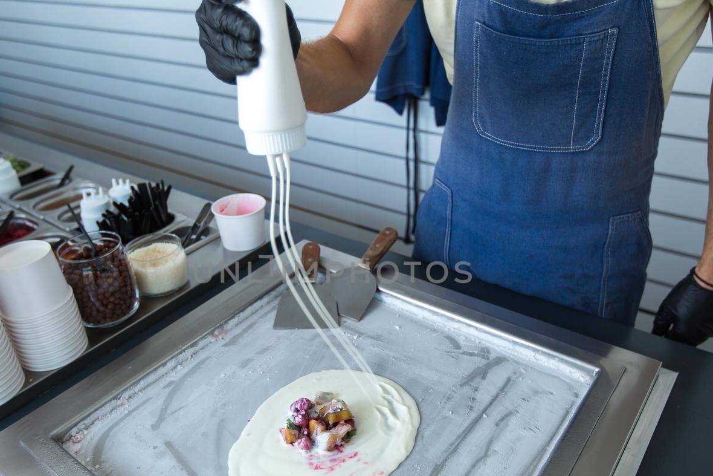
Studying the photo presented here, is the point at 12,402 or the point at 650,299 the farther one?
the point at 650,299

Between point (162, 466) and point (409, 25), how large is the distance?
72.3 inches

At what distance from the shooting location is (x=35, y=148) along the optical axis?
2.16m

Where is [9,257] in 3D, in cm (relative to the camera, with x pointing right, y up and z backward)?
(-62, -4, -100)

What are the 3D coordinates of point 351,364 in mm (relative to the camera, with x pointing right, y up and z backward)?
(-9, -244, -1092)

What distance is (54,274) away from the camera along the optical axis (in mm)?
1003

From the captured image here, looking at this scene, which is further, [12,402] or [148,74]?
[148,74]

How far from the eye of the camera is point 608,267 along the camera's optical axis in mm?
1345

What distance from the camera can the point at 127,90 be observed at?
3.56m

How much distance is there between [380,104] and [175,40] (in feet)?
4.29

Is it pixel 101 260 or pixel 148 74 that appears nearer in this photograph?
pixel 101 260

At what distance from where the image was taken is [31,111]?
14.1ft

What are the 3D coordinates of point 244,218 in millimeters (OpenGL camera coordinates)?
(-279, 47, -1411)

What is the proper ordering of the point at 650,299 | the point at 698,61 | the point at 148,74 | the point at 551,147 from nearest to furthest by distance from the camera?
the point at 551,147, the point at 698,61, the point at 650,299, the point at 148,74

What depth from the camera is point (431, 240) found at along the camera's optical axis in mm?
1518

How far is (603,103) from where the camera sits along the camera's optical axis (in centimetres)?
123

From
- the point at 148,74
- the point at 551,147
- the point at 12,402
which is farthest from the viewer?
the point at 148,74

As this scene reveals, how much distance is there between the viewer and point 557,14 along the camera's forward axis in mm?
1187

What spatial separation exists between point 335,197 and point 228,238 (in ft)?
5.23

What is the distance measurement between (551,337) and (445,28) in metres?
0.75

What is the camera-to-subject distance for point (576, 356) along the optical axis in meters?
1.06

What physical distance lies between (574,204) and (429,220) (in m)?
0.36

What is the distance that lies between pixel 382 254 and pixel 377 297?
0.11 metres
